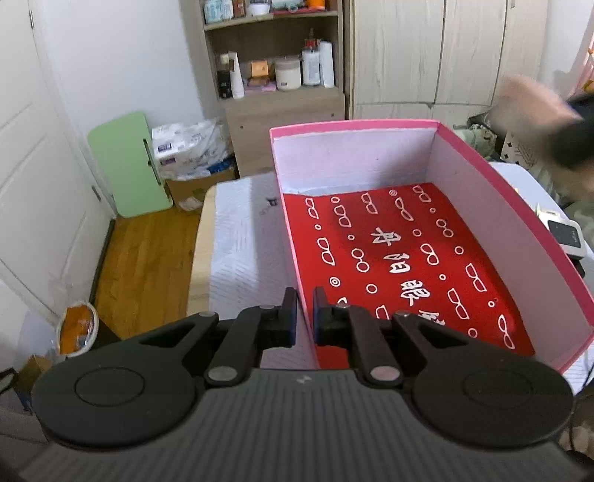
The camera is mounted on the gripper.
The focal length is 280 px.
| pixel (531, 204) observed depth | 0.34 metres |
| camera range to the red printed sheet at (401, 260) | 0.24 metres |
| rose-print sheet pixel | rose-print sheet not visible |
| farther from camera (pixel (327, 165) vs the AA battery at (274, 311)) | no AA battery in this image |
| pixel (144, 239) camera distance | 1.29 metres |
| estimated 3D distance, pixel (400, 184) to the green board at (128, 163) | 1.39 metres |
